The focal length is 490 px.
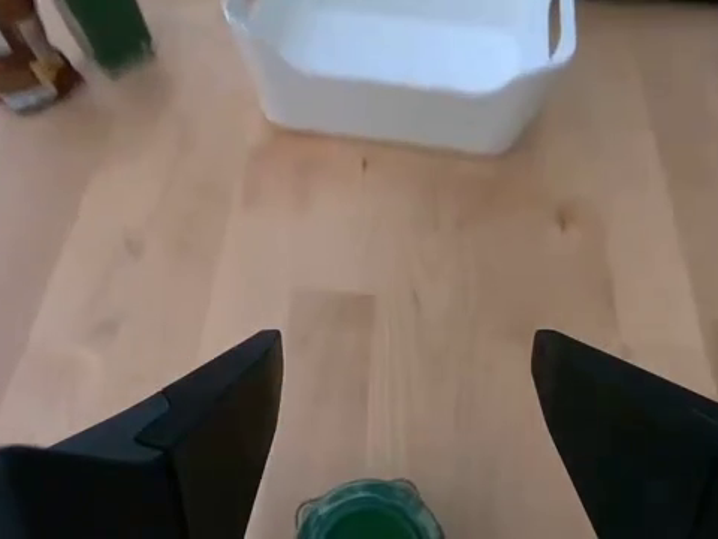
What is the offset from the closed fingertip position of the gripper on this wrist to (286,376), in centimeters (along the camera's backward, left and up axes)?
(-14.7, 4.9, -3.6)

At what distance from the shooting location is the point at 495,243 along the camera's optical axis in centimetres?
29.4

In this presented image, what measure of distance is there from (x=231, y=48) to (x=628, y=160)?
296mm

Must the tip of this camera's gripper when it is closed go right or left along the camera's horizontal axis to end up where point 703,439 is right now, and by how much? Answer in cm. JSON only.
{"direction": "right", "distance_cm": 3.2}

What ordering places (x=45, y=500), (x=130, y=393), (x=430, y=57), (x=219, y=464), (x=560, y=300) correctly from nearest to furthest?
(x=45, y=500) < (x=219, y=464) < (x=130, y=393) < (x=560, y=300) < (x=430, y=57)

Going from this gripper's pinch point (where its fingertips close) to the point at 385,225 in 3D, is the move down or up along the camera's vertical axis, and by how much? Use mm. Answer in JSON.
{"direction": "up", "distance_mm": 47}

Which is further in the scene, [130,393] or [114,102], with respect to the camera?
[114,102]

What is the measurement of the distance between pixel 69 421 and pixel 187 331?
0.071 meters

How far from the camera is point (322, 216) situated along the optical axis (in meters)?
0.300

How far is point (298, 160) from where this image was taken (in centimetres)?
31.9

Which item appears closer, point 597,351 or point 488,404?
point 597,351

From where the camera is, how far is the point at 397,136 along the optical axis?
315mm

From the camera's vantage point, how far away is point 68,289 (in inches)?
10.86

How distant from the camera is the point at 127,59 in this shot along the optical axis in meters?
0.347

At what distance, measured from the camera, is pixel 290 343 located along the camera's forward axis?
0.264 meters

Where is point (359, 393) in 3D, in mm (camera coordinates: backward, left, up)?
(-253, 0, -65)

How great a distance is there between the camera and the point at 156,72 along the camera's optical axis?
353mm

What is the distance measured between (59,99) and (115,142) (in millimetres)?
61

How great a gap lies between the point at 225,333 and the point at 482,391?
0.466ft

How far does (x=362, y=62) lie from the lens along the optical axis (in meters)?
0.357

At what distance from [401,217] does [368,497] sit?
19.3 centimetres

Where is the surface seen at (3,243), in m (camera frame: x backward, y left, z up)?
(-0.288, 0.212, 0.016)

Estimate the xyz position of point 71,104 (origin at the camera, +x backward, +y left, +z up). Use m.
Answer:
(-0.338, 0.201, 0.115)

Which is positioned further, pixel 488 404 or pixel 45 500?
pixel 488 404

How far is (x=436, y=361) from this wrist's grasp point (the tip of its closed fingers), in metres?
0.157

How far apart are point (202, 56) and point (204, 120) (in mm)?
64

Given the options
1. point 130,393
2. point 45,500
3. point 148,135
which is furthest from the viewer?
point 148,135
